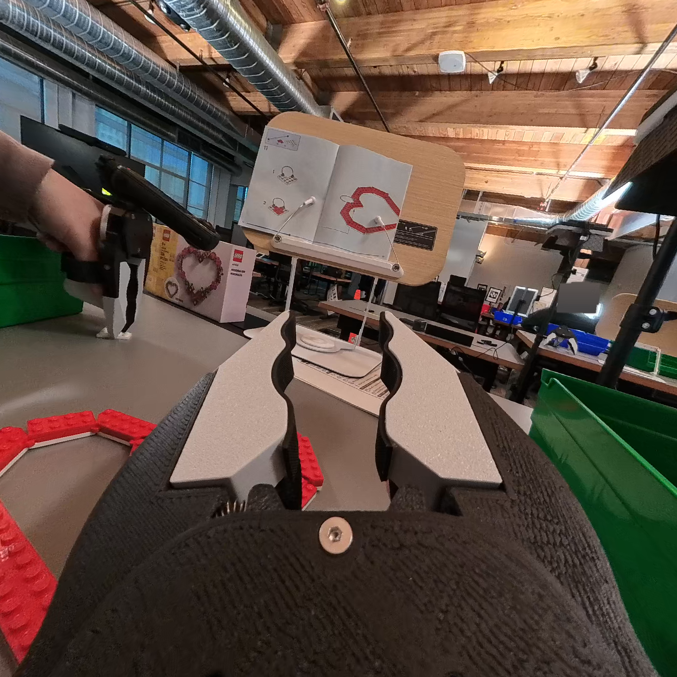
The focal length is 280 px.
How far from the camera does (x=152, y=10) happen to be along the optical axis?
3605mm

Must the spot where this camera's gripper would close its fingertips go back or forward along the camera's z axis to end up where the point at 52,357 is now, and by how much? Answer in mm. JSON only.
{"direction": "forward", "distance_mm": 131}

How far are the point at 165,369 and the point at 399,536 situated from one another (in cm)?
33.2

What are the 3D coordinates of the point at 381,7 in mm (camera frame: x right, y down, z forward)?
(429, -3315, 2845)

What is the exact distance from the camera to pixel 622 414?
260 millimetres

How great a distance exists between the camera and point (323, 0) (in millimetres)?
2296

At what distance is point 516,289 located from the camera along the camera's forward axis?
10.409 feet

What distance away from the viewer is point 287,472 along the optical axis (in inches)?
3.03

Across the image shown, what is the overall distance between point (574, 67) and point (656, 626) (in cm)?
472.3

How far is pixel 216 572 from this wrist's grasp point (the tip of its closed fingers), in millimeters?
121

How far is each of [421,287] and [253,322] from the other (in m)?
2.48

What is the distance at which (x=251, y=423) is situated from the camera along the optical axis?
0.08 meters

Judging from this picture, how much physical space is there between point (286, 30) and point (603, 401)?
492.8cm

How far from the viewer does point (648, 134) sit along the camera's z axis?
338mm

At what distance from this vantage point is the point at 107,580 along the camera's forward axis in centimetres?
4.8

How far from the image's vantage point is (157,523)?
0.06m

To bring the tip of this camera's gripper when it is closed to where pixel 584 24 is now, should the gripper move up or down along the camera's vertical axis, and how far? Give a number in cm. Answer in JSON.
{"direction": "up", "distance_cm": 253.2}

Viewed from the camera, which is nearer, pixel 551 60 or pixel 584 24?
pixel 584 24

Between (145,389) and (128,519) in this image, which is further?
(145,389)

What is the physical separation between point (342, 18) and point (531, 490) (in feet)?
15.22

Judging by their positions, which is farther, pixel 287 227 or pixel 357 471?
pixel 287 227

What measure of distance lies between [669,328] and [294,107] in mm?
4135

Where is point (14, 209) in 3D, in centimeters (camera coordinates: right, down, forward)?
(-32.2, -12.8, 28.2)

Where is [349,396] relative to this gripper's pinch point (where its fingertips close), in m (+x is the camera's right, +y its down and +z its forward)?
(0.014, 0.086, 0.204)

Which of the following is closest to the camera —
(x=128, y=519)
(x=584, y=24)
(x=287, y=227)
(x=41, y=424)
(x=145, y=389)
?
(x=128, y=519)

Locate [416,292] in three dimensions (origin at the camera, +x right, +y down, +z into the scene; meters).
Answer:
(0.762, -0.451, 2.783)

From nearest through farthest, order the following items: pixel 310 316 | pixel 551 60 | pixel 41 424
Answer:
pixel 41 424, pixel 551 60, pixel 310 316
